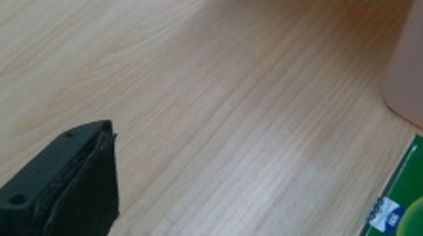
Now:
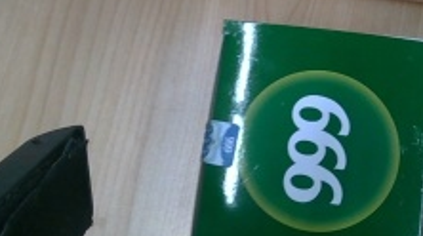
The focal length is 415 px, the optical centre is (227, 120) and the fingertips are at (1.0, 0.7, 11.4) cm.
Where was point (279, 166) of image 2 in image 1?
out of view
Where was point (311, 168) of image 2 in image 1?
out of view
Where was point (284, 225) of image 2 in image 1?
out of view
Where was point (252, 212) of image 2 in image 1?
out of view
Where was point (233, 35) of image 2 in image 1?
[418, 145]
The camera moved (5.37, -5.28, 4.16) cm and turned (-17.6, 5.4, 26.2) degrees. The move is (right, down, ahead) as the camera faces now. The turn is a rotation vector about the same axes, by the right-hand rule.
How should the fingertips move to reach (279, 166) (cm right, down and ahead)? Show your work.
Same point in image 1: out of view, so can't triangulate
Depth by eye ≈ 14.1 cm
Right of the camera = (x - centre x) * depth / focal length = (279 - 227) * 14.1 / 415 = 1.8 cm
Down from the camera = (y - centre y) * depth / focal length = (166 - 120) * 14.1 / 415 = 1.6 cm
From the fingertips = (right, down, depth) - fingertips = (1.8, 1.6, 14.1) - (1.0, 0.7, 11.4) = (0.8, 0.9, 2.7) cm
Between the fingers? no
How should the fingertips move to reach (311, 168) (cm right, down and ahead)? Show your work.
Same point in image 1: out of view, so can't triangulate
Depth by eye ≈ 14.0 cm
Right of the camera = (x - centre x) * depth / focal length = (311 - 227) * 14.0 / 415 = 2.8 cm
Down from the camera = (y - centre y) * depth / focal length = (168 - 120) * 14.0 / 415 = 1.6 cm
From the fingertips = (right, down, depth) - fingertips = (2.8, 1.6, 14.0) - (1.0, 0.7, 11.4) = (1.8, 0.9, 2.6) cm
Between the fingers? no
